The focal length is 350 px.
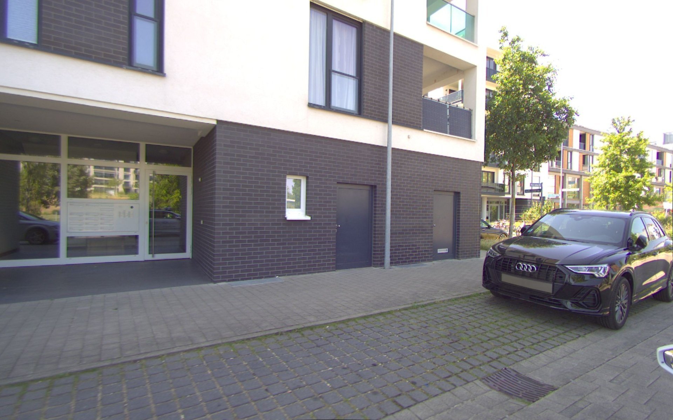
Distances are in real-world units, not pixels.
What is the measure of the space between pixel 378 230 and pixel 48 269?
729 centimetres

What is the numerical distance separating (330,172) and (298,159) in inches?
35.3

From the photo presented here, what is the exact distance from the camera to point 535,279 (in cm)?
477

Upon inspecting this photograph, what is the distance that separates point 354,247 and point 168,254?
500 centimetres

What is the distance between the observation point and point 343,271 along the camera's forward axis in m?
7.72

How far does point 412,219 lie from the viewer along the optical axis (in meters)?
9.50

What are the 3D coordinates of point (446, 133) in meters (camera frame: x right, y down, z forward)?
(3.16, -2.23, 10.17)

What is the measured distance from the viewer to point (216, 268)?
652cm

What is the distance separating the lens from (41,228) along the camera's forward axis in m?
13.6

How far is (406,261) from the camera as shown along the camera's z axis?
9295mm

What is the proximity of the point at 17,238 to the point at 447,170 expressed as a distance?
13612 millimetres

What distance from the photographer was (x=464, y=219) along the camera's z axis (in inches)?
425

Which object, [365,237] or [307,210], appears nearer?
[307,210]

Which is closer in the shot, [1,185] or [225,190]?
[225,190]

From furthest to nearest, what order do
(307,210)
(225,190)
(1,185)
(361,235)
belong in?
1. (1,185)
2. (361,235)
3. (307,210)
4. (225,190)

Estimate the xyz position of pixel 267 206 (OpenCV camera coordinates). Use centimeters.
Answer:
(-148, -12, 713)

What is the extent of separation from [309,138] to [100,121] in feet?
14.2

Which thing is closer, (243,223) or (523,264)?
(523,264)

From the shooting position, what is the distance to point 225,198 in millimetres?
6602

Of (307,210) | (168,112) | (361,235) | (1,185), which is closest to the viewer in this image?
(168,112)

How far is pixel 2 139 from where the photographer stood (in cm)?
962

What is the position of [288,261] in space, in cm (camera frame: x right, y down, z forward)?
(-109, 101, 738)

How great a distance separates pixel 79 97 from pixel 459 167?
9270 mm
